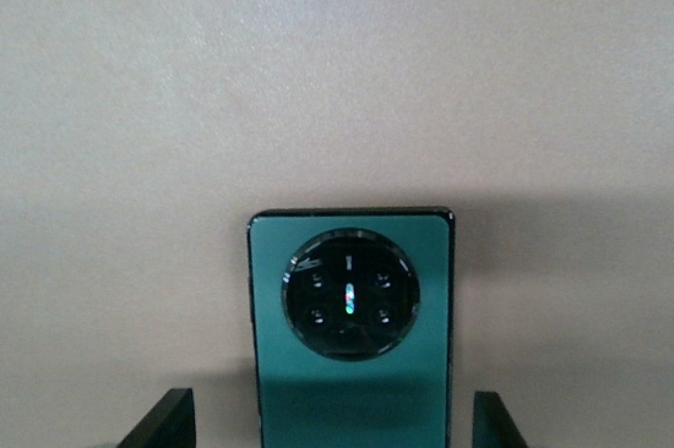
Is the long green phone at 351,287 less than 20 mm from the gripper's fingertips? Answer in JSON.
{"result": false}

